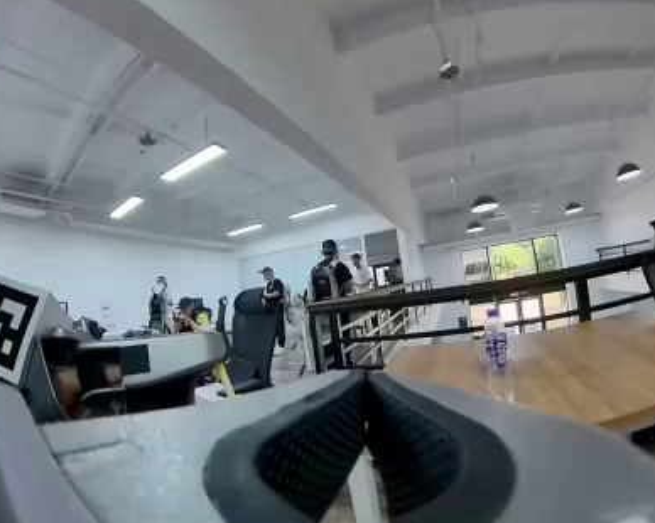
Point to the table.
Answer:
(627,370)

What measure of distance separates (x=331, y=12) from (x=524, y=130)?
4.26 metres

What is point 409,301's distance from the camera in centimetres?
140.1

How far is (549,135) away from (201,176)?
748.0 centimetres

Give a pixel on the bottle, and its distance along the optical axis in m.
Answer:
[495,343], 0.668 m

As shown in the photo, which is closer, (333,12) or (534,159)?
(333,12)

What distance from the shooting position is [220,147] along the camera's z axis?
2911 mm

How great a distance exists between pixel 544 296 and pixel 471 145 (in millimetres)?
5586

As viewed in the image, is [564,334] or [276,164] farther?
[276,164]

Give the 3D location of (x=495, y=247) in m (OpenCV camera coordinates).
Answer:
(4.850, -0.376, 6.448)

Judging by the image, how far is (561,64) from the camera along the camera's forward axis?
226.8 centimetres

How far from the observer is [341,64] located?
2.55 m

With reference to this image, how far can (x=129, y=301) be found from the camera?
5.33 metres

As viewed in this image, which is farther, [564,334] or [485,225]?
[485,225]

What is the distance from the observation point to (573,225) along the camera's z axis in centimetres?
529.1

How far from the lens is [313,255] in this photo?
6678 millimetres

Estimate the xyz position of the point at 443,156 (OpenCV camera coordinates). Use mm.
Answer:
(2489, -2307, 4928)

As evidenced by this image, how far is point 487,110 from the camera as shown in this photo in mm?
3557

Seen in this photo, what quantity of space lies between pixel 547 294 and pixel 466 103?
660.9 cm
